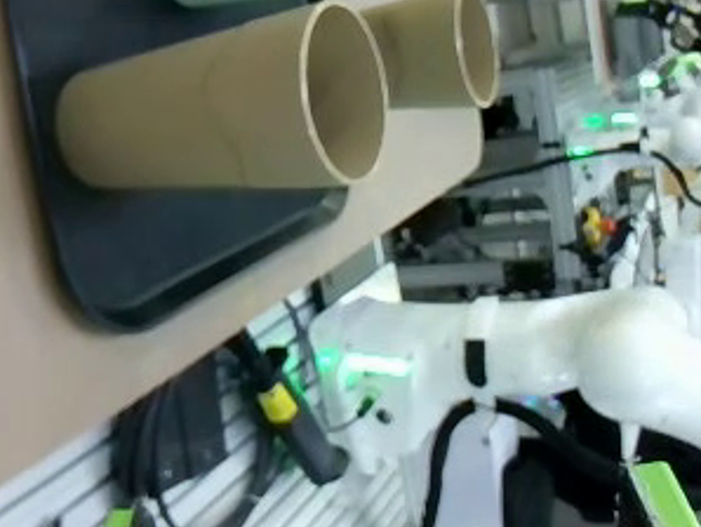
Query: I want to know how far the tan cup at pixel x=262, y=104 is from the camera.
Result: 36.0 cm.
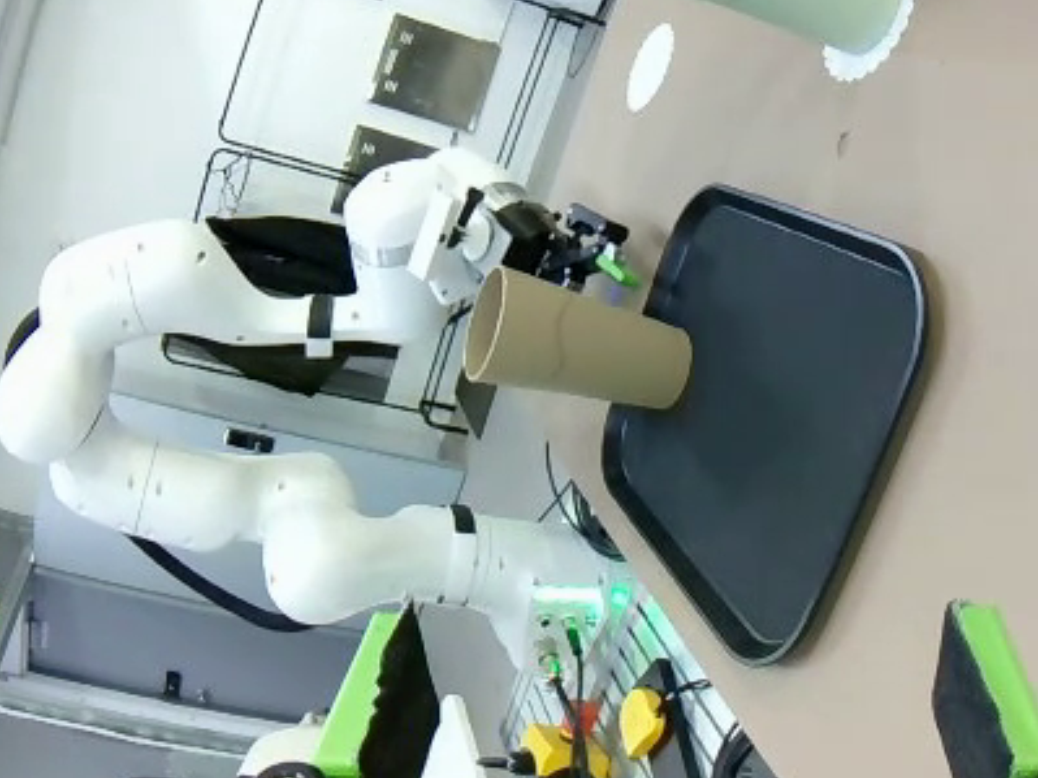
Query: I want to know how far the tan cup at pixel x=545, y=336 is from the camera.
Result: 65.0 cm.
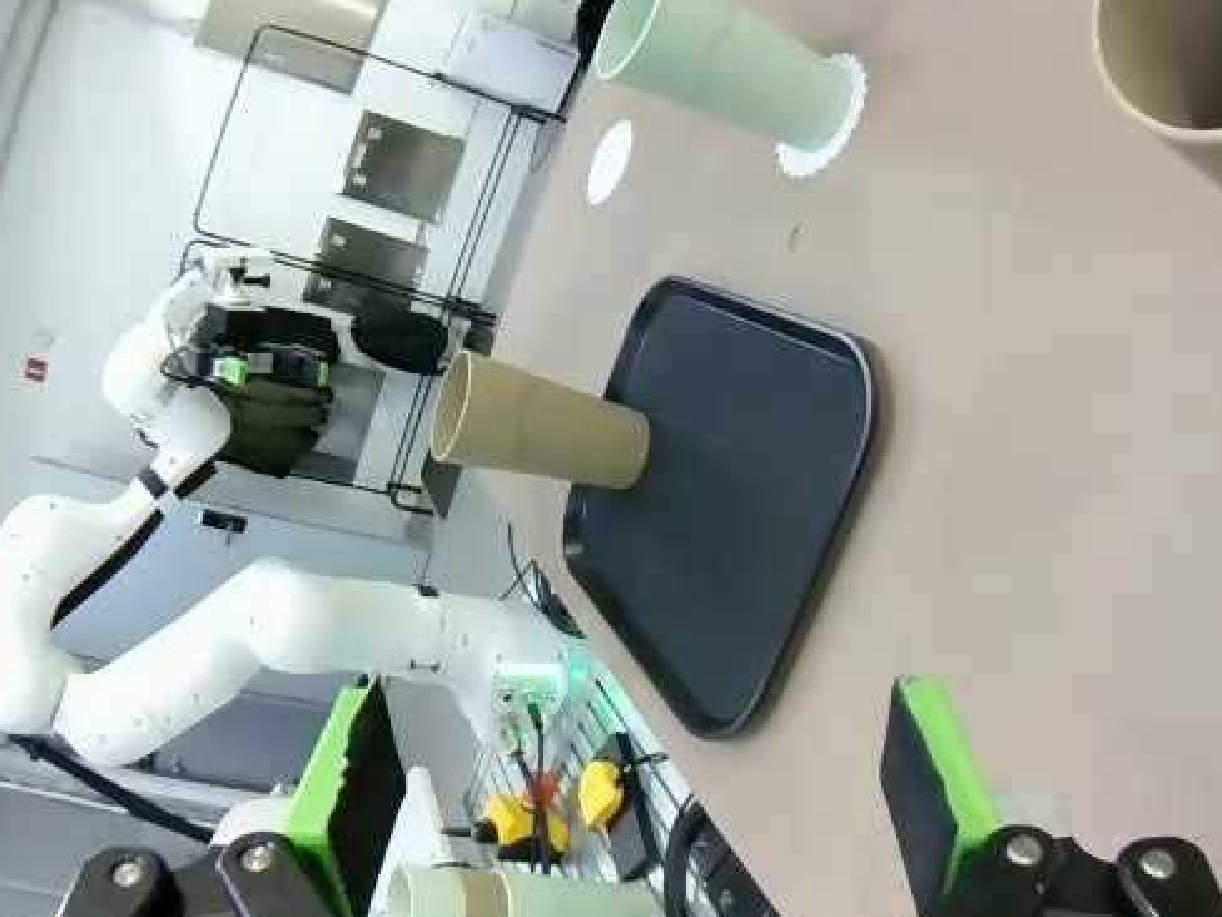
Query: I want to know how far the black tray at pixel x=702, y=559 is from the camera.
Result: 61.6 cm.
